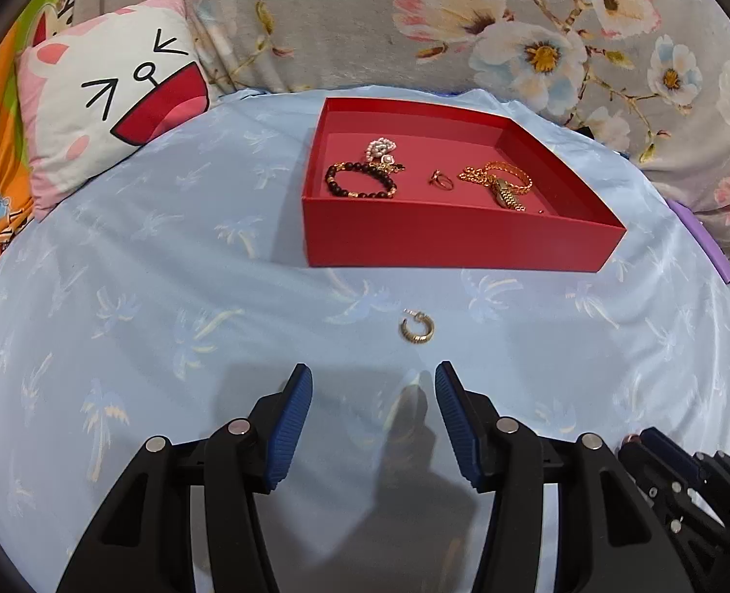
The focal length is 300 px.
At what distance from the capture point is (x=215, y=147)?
29.9 centimetres

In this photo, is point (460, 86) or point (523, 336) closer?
point (523, 336)

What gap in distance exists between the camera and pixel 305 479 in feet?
0.345

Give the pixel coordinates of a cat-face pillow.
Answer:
[109,97]

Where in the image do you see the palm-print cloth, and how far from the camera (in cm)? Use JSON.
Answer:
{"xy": [152, 290], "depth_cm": 16.0}

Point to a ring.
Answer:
[441,180]

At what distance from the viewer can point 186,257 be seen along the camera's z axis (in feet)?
0.592

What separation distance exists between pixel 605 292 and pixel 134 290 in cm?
35.3

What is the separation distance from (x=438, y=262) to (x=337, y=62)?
0.453 metres

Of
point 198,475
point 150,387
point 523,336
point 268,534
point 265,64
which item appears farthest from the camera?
point 265,64

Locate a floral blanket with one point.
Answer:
(517, 32)

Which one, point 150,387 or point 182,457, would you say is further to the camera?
point 150,387

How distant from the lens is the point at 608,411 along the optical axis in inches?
4.85

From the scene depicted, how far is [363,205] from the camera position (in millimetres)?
149

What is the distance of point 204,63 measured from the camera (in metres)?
0.388

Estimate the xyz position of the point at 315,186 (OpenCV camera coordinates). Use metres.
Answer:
(-0.036, -0.079, 0.204)

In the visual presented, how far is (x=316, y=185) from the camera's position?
0.204m

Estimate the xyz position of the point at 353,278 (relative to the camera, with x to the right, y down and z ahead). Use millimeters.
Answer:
(-7, -11, 178)

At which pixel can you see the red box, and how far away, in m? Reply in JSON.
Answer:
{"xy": [464, 243], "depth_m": 0.172}

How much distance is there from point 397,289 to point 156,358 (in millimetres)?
144

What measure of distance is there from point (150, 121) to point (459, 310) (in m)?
0.479

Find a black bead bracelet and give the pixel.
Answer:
[359,180]

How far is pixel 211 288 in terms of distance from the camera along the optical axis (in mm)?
165
